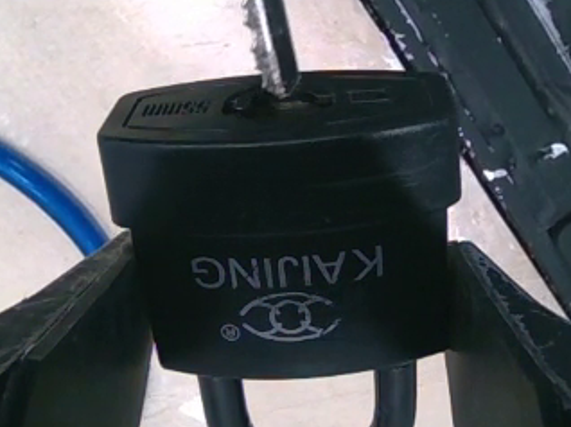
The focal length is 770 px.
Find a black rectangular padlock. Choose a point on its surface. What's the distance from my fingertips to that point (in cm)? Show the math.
Where the fingertips would meet: at (300, 253), depth: about 14.8 cm
Black rectangular padlock: at (281, 200), depth: about 11.7 cm
Forward = object depth - fingertip depth = 11.7 - 14.8 = -3.1 cm
Right of the fingertips: about -0.1 cm
Down from the fingertips: about -1.3 cm
Total distance = sqrt(forward^2 + right^2 + down^2) = sqrt((-3.1)^2 + (-0.1)^2 + (-1.3)^2) = 3.4 cm
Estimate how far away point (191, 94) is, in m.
0.131
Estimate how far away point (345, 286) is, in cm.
12.5
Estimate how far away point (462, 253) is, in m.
0.130
